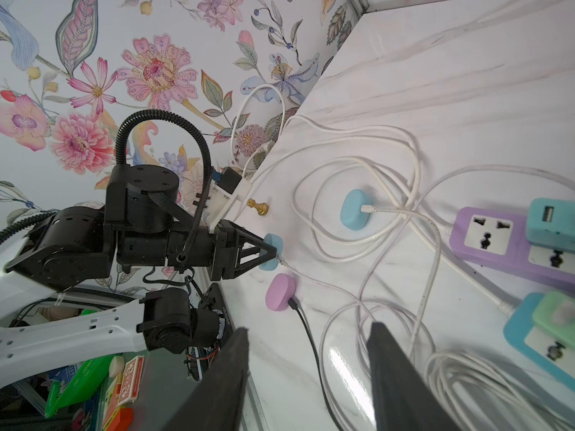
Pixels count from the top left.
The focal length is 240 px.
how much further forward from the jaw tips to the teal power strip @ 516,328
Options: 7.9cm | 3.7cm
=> 7.9cm
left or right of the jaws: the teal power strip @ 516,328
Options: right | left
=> right
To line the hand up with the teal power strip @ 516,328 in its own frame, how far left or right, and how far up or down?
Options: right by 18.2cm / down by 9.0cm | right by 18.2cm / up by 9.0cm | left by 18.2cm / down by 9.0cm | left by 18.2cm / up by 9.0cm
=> right by 18.2cm / down by 9.0cm
